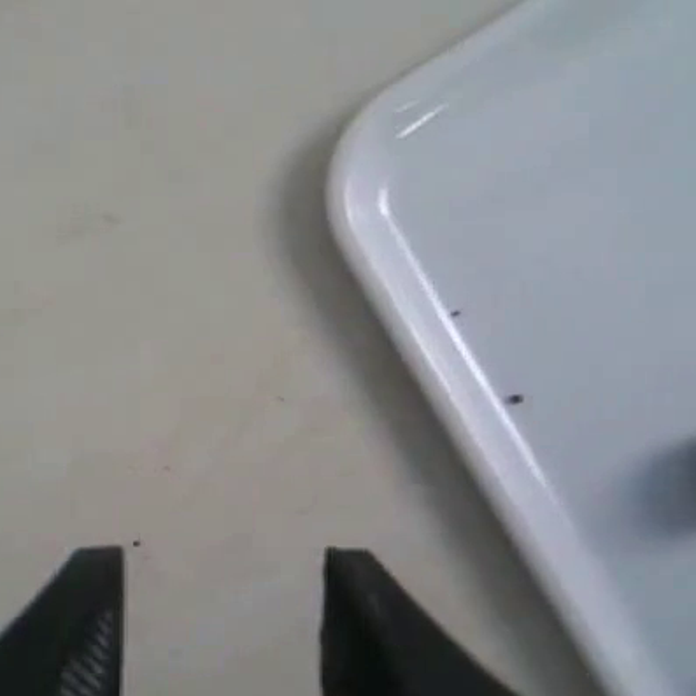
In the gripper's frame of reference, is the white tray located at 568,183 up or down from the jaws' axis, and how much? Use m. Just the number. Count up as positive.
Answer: 0.037
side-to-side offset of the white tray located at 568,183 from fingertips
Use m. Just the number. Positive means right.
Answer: 0.099
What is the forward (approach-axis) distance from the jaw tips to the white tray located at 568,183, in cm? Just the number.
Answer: 15.5
